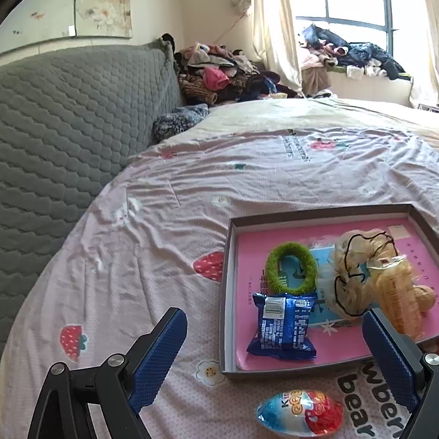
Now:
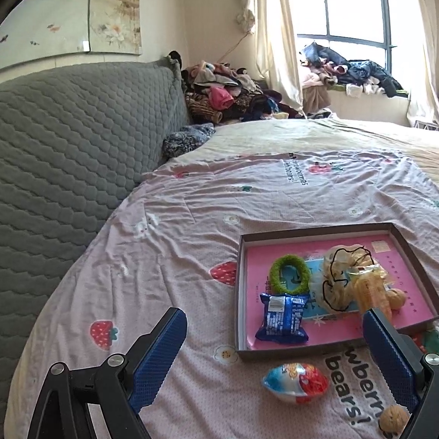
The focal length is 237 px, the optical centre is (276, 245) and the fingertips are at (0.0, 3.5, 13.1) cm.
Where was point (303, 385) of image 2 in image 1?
[310, 422]
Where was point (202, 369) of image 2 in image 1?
[181, 392]
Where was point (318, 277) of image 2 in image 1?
[327, 271]
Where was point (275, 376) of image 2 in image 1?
[273, 409]
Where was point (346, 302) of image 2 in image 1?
[365, 304]
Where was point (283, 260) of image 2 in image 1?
[283, 249]
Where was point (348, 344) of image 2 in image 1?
[368, 360]
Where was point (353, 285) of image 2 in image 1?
[373, 283]
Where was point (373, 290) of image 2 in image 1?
[401, 290]
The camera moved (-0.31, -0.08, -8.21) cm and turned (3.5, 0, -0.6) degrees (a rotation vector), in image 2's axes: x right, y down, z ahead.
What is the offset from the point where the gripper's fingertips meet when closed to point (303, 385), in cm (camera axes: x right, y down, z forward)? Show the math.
Same point in image 1: (310, 422)
Lens distortion: too large to triangulate
Depth: about 21.9 cm
Right of the camera: about 2.8 cm
Down from the camera: about 14.8 cm
Offset = (right, down, depth) - fingertips = (2.8, 14.8, 21.9) - (0.0, 3.5, 13.1) = (2.8, 11.3, 8.8) cm
Would the fingertips close on that exact spot? no
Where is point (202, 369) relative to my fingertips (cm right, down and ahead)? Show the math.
Same point in image 1: (181, 392)
Lens distortion: too large to triangulate
Depth: about 27.0 cm
Right of the camera: about -9.8 cm
Down from the camera: about 16.3 cm
Offset = (right, down, depth) - fingertips = (-9.8, 16.3, 27.0) - (0.0, 3.5, 13.1) = (-9.8, 12.8, 13.9) cm
Would the fingertips close on that exact spot? no
